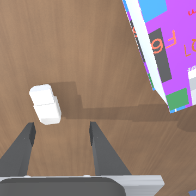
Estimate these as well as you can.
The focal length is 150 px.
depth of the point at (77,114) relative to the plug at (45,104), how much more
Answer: Roughly 2.9 cm
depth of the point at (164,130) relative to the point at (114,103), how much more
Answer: Roughly 3.9 cm
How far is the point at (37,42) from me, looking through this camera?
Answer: Roughly 10.1 cm
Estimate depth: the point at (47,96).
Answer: Roughly 11.9 cm
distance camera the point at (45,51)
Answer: Roughly 10.6 cm
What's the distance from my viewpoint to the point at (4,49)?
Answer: Roughly 9.9 cm
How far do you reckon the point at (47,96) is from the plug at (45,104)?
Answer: Roughly 0.9 cm
